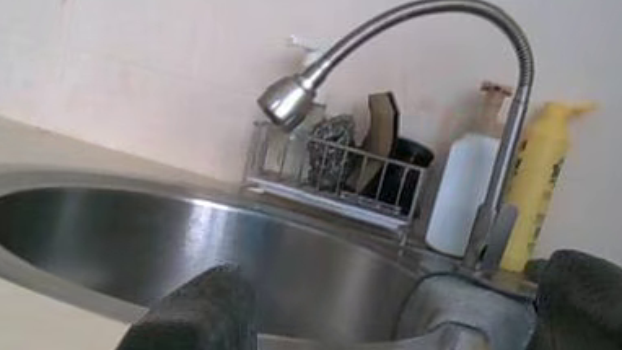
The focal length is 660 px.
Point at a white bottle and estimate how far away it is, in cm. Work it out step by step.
Pixel: (469, 163)
Endpoints: (444, 251), (493, 84)
Apparent size = √((493 − 444)² + (251 − 84)²) = 174 px
Actual size ≈ 18.7 cm
Depth = focal length × actual size ÷ apparent size = 660 × 18.7 ÷ 174 = 70.9 cm
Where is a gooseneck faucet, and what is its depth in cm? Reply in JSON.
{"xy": [285, 103], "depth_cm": 55.4}
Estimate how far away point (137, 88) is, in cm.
86.3
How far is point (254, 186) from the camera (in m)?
0.761
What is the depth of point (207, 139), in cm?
84.6
